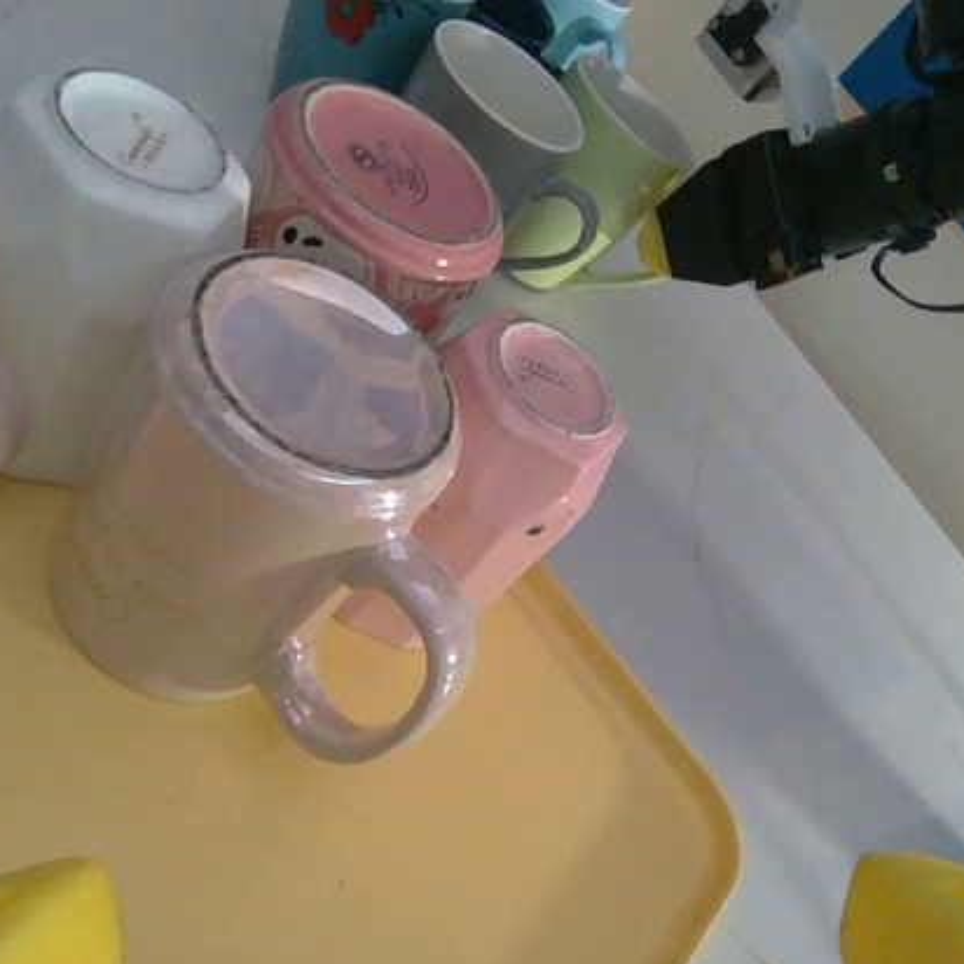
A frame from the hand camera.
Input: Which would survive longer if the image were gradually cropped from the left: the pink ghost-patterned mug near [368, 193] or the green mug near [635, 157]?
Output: the green mug
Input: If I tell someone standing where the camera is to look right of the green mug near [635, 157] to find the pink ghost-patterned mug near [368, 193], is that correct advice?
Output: no
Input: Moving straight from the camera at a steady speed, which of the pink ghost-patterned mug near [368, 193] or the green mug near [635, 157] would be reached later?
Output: the green mug
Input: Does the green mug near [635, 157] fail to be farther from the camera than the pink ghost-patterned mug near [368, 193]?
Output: no
